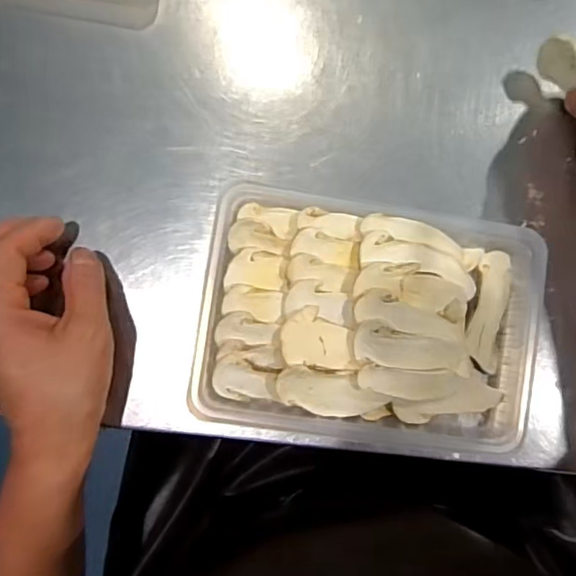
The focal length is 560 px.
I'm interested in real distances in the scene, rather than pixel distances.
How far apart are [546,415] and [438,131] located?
20.7cm

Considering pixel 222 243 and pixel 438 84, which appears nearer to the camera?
pixel 222 243

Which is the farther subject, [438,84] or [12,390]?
[438,84]

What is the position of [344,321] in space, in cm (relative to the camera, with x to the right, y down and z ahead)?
(3.7, 2.1, 34.1)

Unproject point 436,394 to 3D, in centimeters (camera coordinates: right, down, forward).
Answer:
(9.4, 6.6, 33.6)

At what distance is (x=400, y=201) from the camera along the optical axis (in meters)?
0.373

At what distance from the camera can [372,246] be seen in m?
0.338

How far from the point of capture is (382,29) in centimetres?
38.7

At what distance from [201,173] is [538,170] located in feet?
0.751

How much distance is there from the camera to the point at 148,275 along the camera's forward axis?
1.229 ft

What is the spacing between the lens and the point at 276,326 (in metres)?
0.340

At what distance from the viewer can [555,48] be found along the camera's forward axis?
0.354 meters

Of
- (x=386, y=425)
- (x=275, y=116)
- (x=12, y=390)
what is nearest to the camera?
(x=12, y=390)

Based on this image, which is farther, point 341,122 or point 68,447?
point 341,122

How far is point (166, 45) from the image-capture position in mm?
385

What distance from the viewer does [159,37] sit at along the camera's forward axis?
0.385m

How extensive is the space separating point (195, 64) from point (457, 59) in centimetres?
17.7

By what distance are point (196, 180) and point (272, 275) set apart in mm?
88

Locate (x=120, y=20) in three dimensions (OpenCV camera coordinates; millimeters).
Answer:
(-104, -172, 386)

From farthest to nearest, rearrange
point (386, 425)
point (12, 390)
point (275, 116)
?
point (275, 116)
point (386, 425)
point (12, 390)

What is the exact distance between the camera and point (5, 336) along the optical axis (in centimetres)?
30.6

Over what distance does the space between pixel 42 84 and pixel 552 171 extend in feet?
1.114

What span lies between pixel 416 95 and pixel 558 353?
20.0 cm
